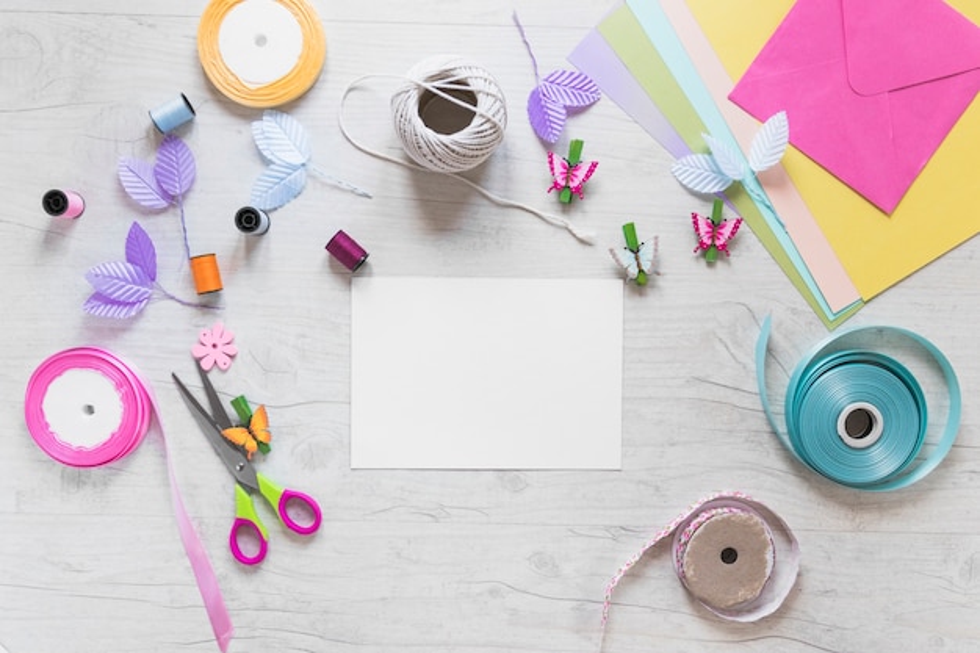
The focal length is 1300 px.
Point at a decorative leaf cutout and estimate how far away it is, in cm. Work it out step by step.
Position in the image: (127, 281)
Endpoints: (91, 313), (155, 251)
Apparent size = √((155 − 91)² + (313 − 251)²) = 89 px
Actual size ≈ 5.7 cm
Distance from the camera = focal length × actual size ÷ apparent size = 1300 × 5.7 ÷ 89 = 83.3 cm
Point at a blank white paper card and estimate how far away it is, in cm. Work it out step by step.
Position in the image: (486, 373)
Endpoints: (351, 373), (620, 373)
Apparent size = 620 − 351 = 269 px
Actual size ≈ 17.2 cm
Distance from the camera = focal length × actual size ÷ apparent size = 1300 × 17.2 ÷ 269 = 83.1 cm
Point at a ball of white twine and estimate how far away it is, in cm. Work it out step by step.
Position in the image: (453, 141)
Endpoints: (365, 75), (594, 235)
Apparent size = √((594 − 365)² + (235 − 75)²) = 279 px
Actual size ≈ 16.9 cm
Distance from the camera = focal length × actual size ÷ apparent size = 1300 × 16.9 ÷ 279 = 78.7 cm
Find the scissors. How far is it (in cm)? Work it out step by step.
Position in the image: (249, 483)
Endpoints: (176, 375), (301, 534)
Apparent size = √((301 − 176)² + (534 − 375)²) = 202 px
Actual size ≈ 12.9 cm
Distance from the camera = focal length × actual size ÷ apparent size = 1300 × 12.9 ÷ 202 = 83.0 cm
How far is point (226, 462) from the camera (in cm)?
82.7
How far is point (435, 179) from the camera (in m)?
0.83
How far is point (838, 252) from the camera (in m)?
0.83
